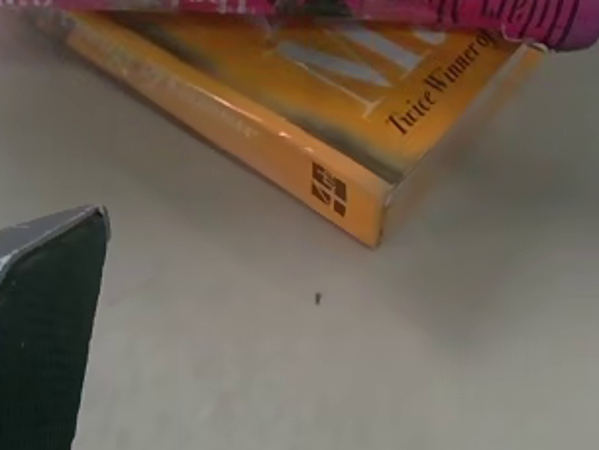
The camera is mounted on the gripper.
In this image, the depth of the point at (48, 313) is roughly 3.2 inches.
Of the point at (417, 242) and the point at (452, 409), the more distant from the viewpoint is the point at (417, 242).
The camera sees the point at (419, 301) at a depth of 7.4 inches.
Straight-line distance, the point at (417, 242) to the point at (372, 8): 2.4 inches.
Measured from the camera, the point at (560, 14) is 7.0 inches away.
